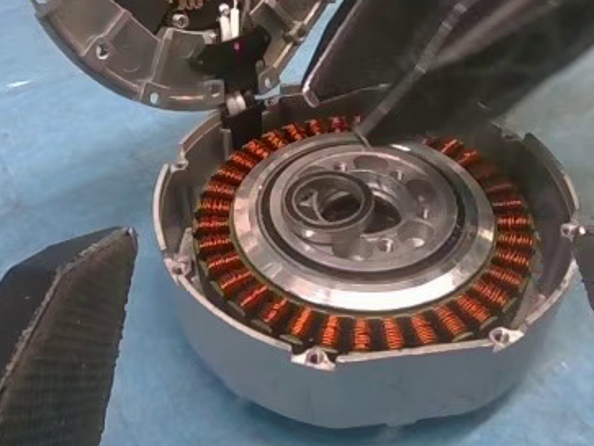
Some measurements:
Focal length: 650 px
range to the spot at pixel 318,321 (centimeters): 12.4
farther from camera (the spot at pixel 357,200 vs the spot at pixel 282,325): spot at pixel 357,200
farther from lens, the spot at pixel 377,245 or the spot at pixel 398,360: spot at pixel 377,245
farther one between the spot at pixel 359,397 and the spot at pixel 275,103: spot at pixel 275,103
